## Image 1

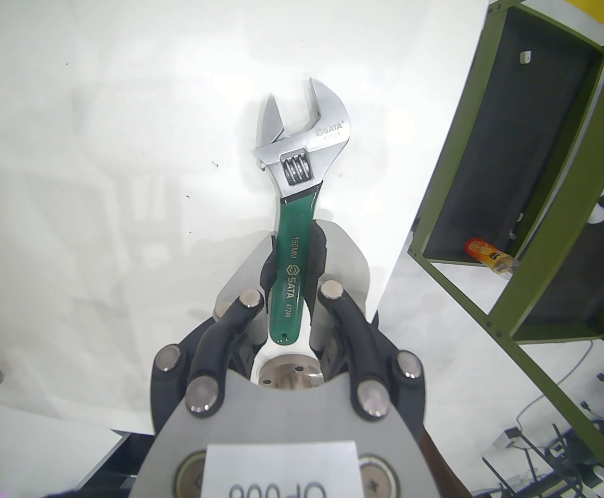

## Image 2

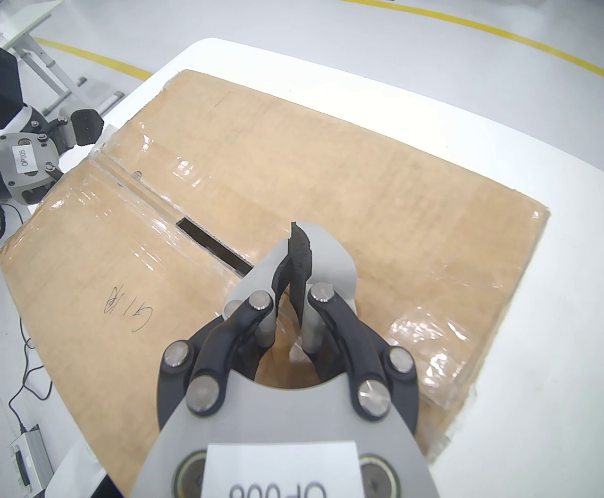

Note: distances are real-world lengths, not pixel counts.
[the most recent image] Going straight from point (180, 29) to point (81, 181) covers 262.7 centimeters.
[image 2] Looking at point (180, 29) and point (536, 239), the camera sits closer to point (536, 239).
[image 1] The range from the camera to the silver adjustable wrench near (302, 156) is 9.8 centimeters.
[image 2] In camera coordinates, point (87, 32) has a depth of 231.1 centimeters.
